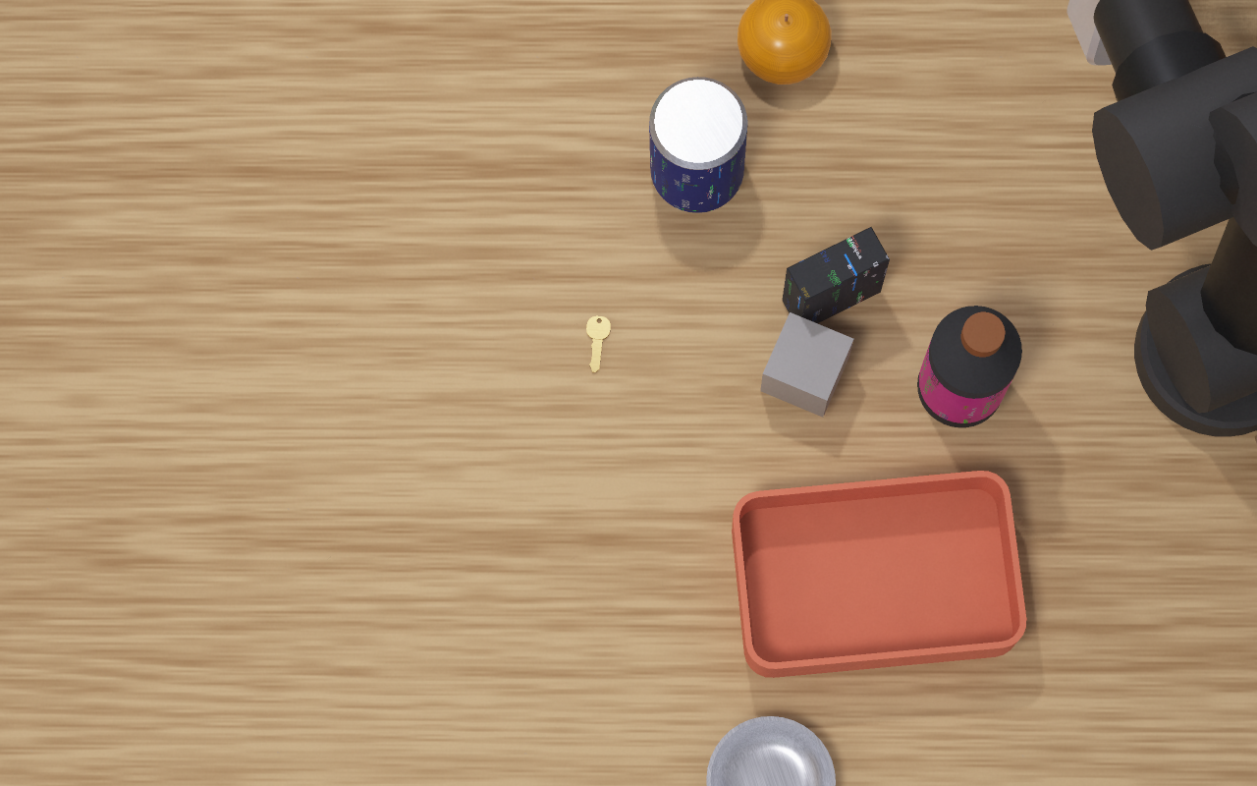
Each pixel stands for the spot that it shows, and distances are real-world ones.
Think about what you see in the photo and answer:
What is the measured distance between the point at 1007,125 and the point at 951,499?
0.309m

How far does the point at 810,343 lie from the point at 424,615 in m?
0.358

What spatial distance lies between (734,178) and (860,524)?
11.12 inches

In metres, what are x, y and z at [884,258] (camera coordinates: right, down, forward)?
(0.191, -0.100, 1.881)

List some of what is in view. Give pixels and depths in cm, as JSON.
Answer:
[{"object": "box", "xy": [836, 277], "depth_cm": 187.8}, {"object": "tray", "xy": [877, 574], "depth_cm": 190.7}]

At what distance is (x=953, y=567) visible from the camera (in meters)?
1.907

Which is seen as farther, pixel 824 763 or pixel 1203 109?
pixel 824 763

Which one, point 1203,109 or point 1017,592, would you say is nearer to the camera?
point 1203,109

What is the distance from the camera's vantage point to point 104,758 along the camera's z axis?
188.5 centimetres

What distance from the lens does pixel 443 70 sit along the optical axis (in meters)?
2.018

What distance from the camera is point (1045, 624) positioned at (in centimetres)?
189.8

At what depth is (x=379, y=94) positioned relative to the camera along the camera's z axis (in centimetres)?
201.4

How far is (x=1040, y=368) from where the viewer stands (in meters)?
1.947

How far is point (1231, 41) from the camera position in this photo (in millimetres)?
2012

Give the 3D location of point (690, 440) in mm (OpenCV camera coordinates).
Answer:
(48, 37, 1938)

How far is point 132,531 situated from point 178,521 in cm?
3.6

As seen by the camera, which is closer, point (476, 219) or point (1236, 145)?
point (1236, 145)

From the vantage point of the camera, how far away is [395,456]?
6.362 feet
